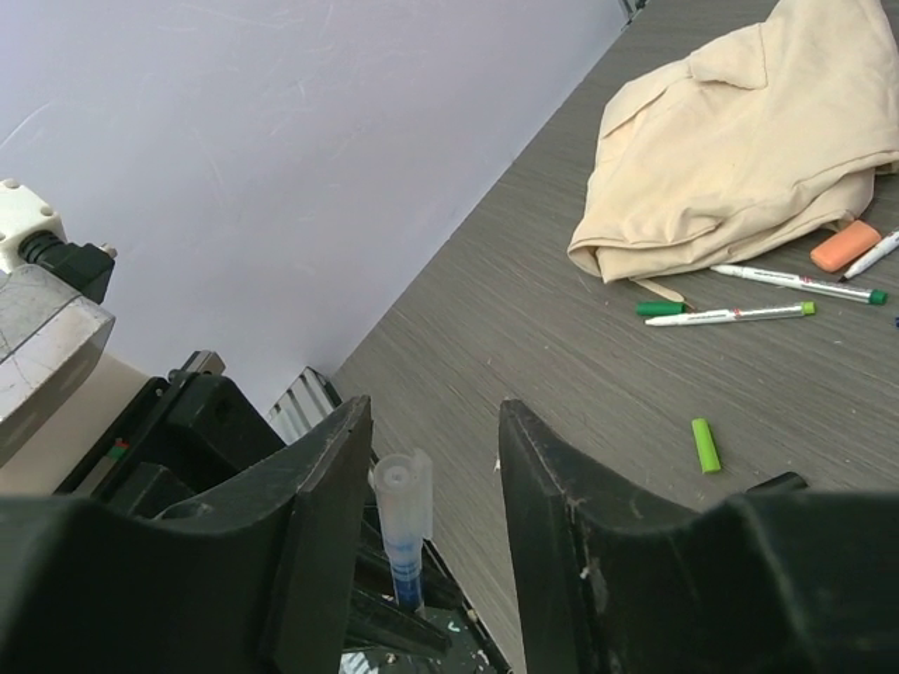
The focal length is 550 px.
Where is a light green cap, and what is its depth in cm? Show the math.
Pixel: (707, 444)
Edge pixels: (698, 417), (712, 472)
Size in the image = √((712 − 698)² + (472 − 417)²) = 57 px
Physical size ≈ 4.2 cm
Distance = focal length × physical size / size in the image = 550 × 4.2 / 57 = 40.5 cm
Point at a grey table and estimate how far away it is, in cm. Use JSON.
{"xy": [533, 311], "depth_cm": 59.7}
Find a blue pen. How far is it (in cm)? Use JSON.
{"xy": [403, 527], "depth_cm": 14.3}
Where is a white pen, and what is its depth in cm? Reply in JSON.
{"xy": [732, 313], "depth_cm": 44.5}
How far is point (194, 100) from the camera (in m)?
0.615
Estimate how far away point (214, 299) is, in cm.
72.3
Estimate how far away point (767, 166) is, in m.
0.451
